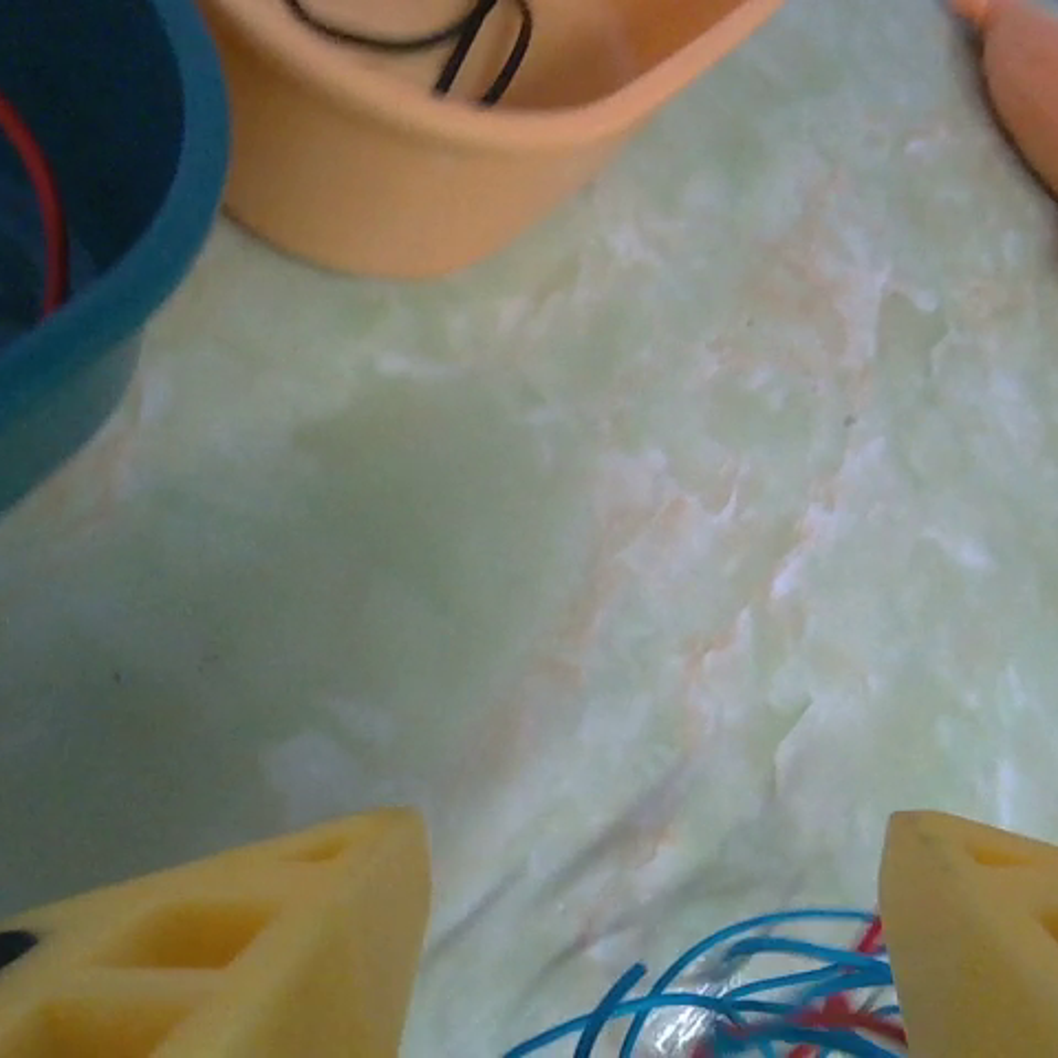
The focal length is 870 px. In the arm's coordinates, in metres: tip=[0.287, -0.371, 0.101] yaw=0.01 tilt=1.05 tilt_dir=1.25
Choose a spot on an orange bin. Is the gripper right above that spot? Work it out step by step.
Orange bin: at (371, 175)
Going straight down, the gripper lands at: (435, 854)
Offset right in the picture ~ -0.039 m
Offset up in the picture ~ 0.106 m
Picture right, in the arm's axes = (cos(yaw), sin(yaw)) = (cos(0.01), sin(0.01)) = (1.000, 0.010)
Picture up, in the arm's axes = (-sin(yaw), cos(yaw)) = (-0.010, 1.000)
Move = offset right * picture right + offset up * picture up = -0.039 * (1.000, 0.010) + 0.106 * (-0.010, 1.000) = (-0.040, 0.106) m
Goal = tip + move = (0.287, -0.371) + (-0.040, 0.106) = (0.247, -0.265) m
Length of the move = sqrt((-0.040)**2 + 0.106**2) = 0.113 m
Lined up (within 0.02 m)? 0.113 >= 0.02, so no
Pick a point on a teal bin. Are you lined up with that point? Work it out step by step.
Teal bin: at (111, 82)
Going straight down, the gripper lands at: (435, 854)
Offset right in the picture ~ -0.078 m
Offset up in the picture ~ 0.100 m
Picture right, in the arm's axes = (cos(yaw), sin(yaw)) = (cos(0.01), sin(0.01)) = (1.000, 0.010)
Picture up, in the arm's axes = (-sin(yaw), cos(yaw)) = (-0.010, 1.000)
Move = offset right * picture right + offset up * picture up = -0.078 * (1.000, 0.010) + 0.100 * (-0.010, 1.000) = (-0.079, 0.099) m
Goal = tip + move = (0.287, -0.371) + (-0.079, 0.099) = (0.208, -0.272) m
Length of the move = sqrt((-0.079)**2 + 0.099**2) = 0.127 m
Lined up (within 0.02 m)? 0.127 >= 0.02, so no
